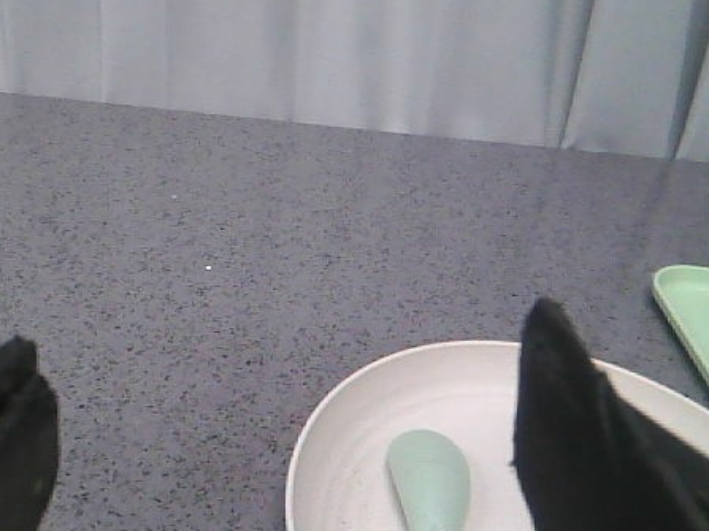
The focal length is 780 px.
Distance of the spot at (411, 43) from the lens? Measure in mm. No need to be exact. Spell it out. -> Seven hundred sixteen millimetres
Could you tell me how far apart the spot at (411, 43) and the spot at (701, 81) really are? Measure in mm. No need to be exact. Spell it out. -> Two hundred seventy millimetres
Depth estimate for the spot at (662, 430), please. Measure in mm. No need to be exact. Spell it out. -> Eighty-seven millimetres
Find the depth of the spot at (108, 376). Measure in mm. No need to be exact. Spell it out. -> Four hundred three millimetres
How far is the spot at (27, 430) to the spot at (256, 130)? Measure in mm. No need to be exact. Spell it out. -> Six hundred fifty-one millimetres
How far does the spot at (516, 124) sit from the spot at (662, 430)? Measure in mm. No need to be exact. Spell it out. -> Six hundred ninety-eight millimetres
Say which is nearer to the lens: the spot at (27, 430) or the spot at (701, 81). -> The spot at (27, 430)
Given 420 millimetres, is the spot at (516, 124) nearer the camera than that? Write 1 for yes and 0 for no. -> 0
